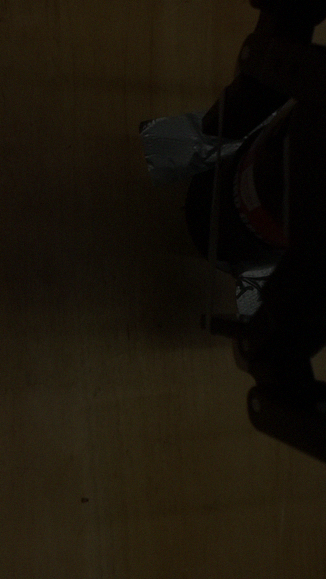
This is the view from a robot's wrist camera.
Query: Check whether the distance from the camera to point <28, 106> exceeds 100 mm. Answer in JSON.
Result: {"estimate": true}
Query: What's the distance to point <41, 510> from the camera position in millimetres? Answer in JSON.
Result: {"estimate_mm": 247}
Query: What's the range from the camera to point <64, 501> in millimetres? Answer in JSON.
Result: {"estimate_mm": 249}
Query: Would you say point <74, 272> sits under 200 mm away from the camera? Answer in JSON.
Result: {"estimate": false}
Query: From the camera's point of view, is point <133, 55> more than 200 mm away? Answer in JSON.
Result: {"estimate": true}
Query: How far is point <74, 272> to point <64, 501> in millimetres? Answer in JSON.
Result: {"estimate_mm": 172}
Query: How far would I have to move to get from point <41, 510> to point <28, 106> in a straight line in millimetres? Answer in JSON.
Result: {"estimate_mm": 296}
